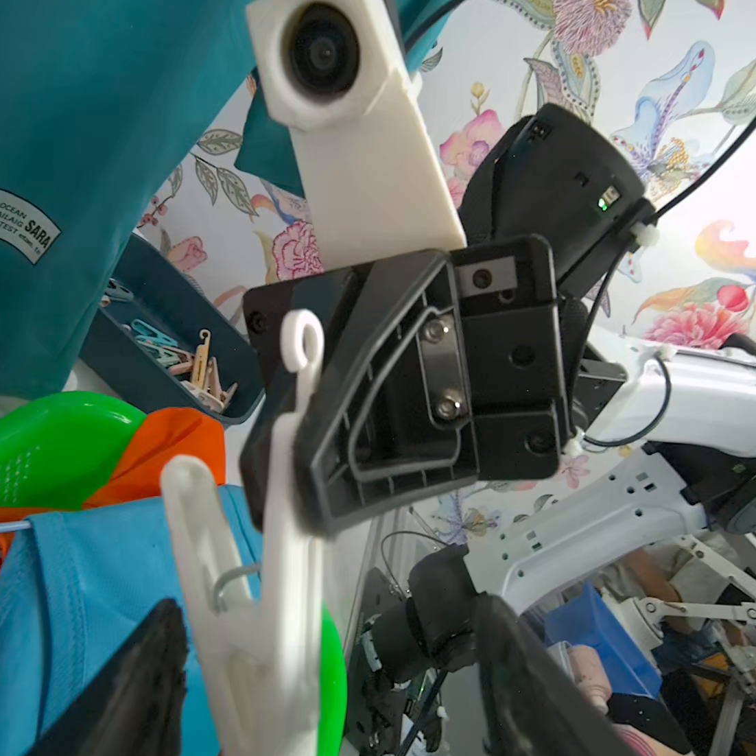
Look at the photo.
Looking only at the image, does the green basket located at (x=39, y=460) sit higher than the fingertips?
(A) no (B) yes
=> B
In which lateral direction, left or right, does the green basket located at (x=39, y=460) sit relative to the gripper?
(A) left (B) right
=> A
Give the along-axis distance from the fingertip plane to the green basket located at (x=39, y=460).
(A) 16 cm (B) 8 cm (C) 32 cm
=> A
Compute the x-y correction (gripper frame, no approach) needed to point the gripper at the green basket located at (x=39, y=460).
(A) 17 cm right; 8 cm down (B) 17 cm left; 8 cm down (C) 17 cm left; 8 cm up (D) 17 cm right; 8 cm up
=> B
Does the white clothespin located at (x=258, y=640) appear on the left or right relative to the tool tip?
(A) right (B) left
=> B
